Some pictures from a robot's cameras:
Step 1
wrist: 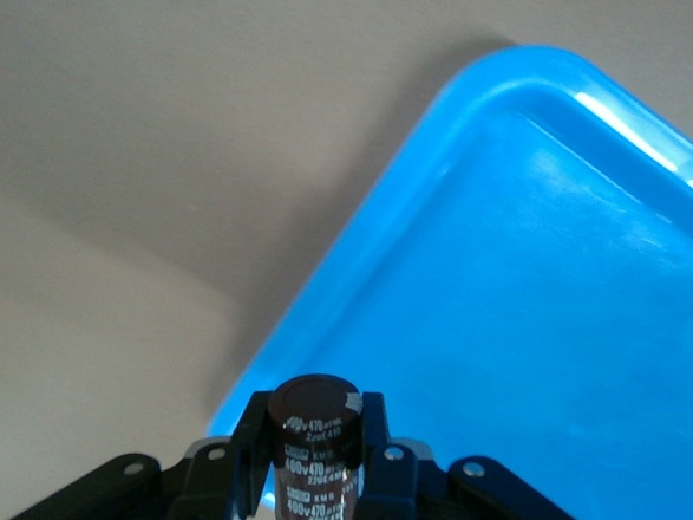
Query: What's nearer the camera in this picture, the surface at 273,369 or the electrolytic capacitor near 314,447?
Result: The electrolytic capacitor near 314,447.
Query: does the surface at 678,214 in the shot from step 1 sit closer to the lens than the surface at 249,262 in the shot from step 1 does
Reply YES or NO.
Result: YES.
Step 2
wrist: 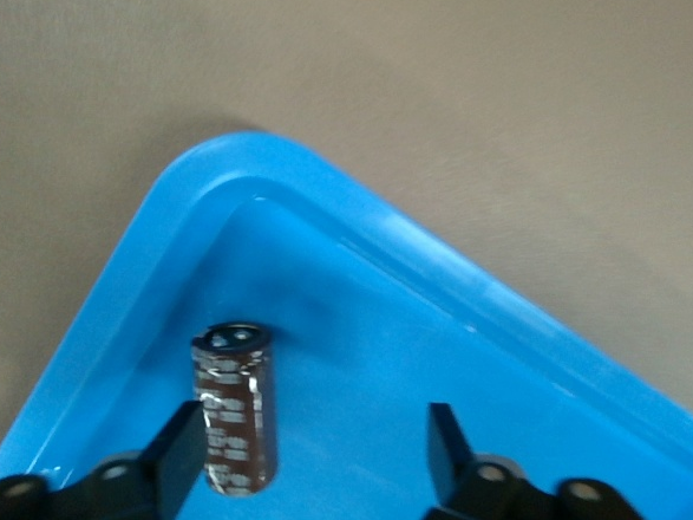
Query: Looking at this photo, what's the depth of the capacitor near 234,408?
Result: 15.7 cm.
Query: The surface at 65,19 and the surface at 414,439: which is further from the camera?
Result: The surface at 414,439.
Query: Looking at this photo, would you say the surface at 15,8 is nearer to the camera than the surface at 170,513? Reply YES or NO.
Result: NO.
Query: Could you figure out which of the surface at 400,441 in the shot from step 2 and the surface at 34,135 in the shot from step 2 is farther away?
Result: The surface at 400,441 in the shot from step 2.
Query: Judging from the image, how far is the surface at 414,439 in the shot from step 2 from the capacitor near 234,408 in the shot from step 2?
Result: 9.0 cm.
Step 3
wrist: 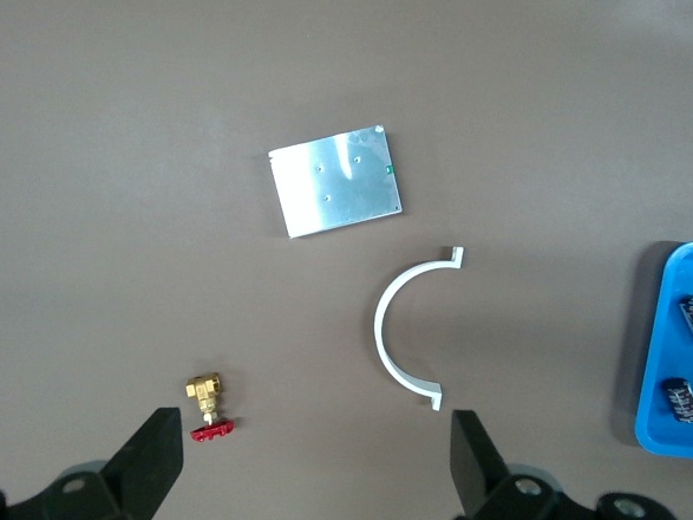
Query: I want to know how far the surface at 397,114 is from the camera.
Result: 53.9 cm.
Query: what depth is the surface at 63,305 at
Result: 55.9 cm.
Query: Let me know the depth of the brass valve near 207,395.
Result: 55.0 cm.
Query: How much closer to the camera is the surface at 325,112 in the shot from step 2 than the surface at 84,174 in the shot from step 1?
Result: 5.7 cm.
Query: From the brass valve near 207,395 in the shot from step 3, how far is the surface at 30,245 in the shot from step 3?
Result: 28.2 cm.
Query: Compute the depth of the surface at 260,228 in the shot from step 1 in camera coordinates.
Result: 22.5 cm.
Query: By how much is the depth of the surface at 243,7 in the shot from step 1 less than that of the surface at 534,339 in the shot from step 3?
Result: 38.0 cm.
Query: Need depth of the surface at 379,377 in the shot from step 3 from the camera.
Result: 57.3 cm.
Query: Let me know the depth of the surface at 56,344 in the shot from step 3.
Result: 56.4 cm.
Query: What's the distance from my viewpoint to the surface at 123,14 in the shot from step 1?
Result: 19.6 cm.
